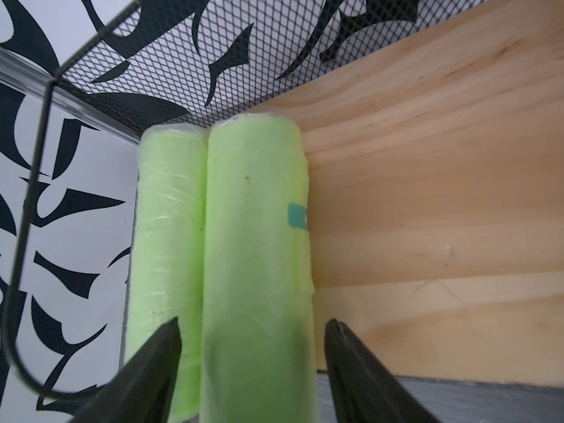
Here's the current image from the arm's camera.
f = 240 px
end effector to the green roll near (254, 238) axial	1.4cm
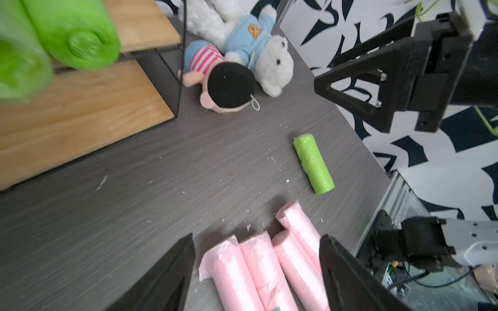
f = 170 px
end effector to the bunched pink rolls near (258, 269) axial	9.7cm
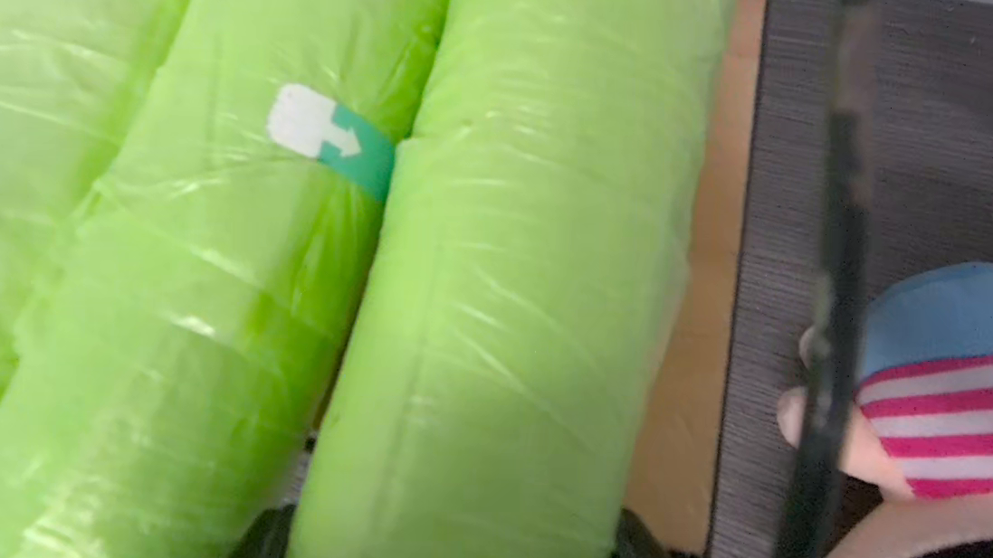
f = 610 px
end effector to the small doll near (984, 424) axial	7.4cm
